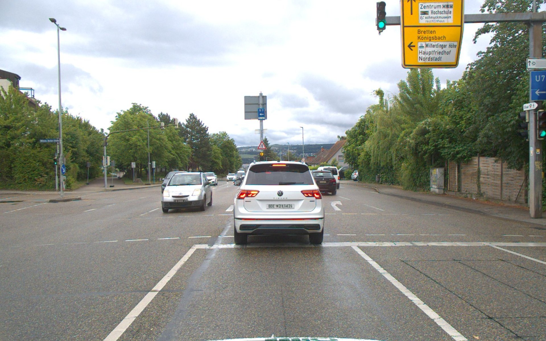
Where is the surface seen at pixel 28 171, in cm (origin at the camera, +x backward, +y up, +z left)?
(-3856, -27, 2088)

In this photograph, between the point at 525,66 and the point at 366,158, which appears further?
the point at 366,158

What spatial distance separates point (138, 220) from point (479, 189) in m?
15.8

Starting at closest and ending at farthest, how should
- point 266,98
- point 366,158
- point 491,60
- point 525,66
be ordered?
point 525,66 < point 491,60 < point 266,98 < point 366,158

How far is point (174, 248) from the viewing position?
29.9ft

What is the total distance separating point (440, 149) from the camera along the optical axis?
2436 centimetres

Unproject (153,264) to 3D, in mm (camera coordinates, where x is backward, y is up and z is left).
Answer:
(-7511, -1515, 2031)

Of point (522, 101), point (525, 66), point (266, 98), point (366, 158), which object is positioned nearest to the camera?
point (525, 66)

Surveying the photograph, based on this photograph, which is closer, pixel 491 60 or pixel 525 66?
pixel 525 66

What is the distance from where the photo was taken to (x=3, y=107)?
39188 millimetres

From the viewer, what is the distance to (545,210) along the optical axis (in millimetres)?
16173

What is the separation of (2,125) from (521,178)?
37672mm

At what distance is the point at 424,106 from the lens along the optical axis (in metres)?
28.1

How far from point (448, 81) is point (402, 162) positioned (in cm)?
1022

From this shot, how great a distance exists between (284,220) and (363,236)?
2.67m

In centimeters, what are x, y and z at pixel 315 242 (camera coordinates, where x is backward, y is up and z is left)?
(-909, -141, -75)

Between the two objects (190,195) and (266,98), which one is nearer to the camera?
(190,195)

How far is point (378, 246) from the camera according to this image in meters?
9.09

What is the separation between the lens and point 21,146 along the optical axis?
3801 centimetres

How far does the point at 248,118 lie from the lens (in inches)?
1610

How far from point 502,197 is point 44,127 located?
36702 millimetres

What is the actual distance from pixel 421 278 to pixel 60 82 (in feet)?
89.6

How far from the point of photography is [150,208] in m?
20.4
